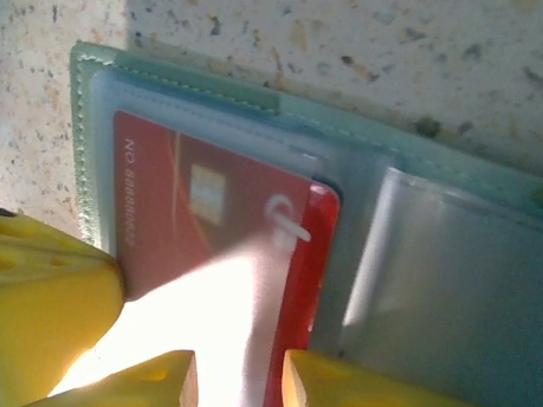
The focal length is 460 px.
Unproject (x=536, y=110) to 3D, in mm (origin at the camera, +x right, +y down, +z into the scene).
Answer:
(36, -13, 65)

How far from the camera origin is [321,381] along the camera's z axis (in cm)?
7.6

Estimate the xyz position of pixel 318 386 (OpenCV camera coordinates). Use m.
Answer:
(0.007, 0.029, 0.074)

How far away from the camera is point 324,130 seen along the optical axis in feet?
0.27

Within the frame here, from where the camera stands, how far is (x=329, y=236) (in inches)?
3.09

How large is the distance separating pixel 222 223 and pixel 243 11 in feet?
0.13

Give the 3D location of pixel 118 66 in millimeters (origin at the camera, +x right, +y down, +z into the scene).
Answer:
(-38, -34, 111)

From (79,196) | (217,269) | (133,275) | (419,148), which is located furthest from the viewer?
(79,196)

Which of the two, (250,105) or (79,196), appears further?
(79,196)

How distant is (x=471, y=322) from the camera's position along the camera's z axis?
71mm

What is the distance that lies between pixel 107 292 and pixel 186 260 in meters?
0.03

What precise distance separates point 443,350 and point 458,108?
0.123ft

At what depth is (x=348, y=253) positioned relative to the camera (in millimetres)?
79

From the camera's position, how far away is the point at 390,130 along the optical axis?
0.251 ft

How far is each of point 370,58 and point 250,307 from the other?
2.01 inches

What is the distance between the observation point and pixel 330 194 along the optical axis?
0.247ft

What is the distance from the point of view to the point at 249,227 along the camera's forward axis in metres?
0.09

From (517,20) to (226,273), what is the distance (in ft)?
0.21

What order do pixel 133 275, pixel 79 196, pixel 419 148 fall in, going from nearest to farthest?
pixel 419 148 → pixel 133 275 → pixel 79 196

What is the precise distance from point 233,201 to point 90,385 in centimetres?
3.9

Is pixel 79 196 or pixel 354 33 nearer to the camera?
pixel 354 33

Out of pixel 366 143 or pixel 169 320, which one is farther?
pixel 169 320

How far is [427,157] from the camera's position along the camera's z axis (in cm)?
7.1
